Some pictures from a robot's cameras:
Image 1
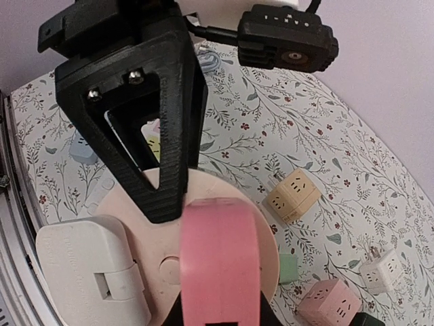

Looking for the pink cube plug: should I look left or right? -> Right.
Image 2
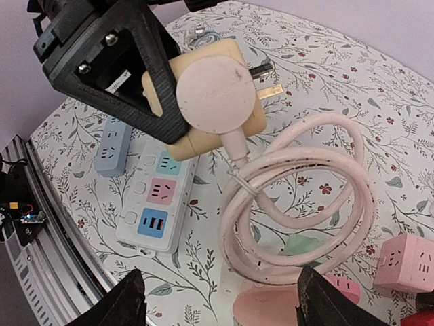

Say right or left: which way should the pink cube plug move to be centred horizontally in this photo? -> Left.
